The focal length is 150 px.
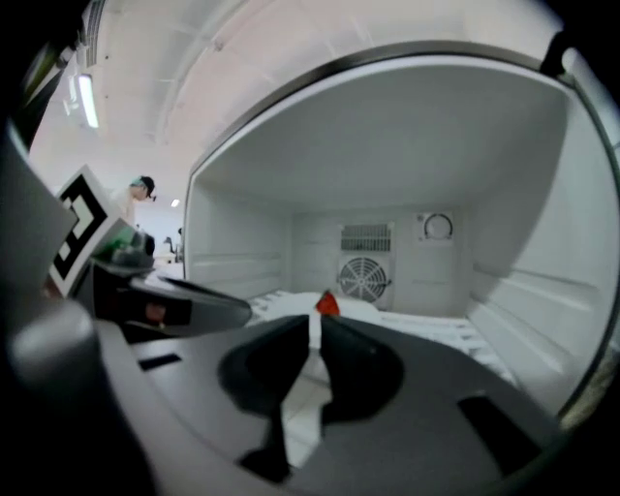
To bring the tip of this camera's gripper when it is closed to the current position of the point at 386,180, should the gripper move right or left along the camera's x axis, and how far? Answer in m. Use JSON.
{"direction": "right", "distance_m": 0.087}

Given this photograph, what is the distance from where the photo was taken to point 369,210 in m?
0.236

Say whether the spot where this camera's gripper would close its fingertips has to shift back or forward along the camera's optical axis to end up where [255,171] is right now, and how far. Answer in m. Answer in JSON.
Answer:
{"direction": "forward", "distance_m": 0.035}

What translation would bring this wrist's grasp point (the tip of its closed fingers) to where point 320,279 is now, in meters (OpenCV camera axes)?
(0.020, 0.016, 0.181)

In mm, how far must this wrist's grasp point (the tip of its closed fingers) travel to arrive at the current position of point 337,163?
133

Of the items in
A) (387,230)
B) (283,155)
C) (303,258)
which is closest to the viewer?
(283,155)

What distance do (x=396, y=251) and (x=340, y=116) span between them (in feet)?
0.674

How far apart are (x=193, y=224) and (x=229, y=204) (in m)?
0.062

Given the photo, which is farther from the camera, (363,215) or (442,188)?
(363,215)

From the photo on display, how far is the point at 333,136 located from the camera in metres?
0.090

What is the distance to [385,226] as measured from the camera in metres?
0.225

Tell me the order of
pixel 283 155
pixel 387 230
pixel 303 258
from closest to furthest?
pixel 283 155 < pixel 387 230 < pixel 303 258

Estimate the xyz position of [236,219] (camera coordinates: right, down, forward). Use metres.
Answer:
(-0.124, -0.042, 0.218)

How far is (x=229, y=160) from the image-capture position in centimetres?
11.9

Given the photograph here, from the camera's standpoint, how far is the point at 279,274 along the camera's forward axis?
30.8 cm

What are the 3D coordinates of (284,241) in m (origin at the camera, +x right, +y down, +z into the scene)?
(-0.064, -0.008, 0.314)

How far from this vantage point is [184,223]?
160 mm

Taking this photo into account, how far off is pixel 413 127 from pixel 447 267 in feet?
0.677

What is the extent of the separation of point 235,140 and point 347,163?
0.098m

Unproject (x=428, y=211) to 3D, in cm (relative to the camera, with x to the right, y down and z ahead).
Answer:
(17.6, -5.2, 18.7)

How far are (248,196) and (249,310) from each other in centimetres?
17.0

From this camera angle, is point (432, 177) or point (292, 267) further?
point (292, 267)

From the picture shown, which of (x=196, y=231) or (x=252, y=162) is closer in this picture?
(x=252, y=162)

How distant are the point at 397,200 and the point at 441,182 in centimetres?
7.2

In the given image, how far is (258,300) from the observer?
25.1cm

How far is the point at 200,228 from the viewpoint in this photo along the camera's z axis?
170 mm

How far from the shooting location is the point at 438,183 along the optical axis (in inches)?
4.92
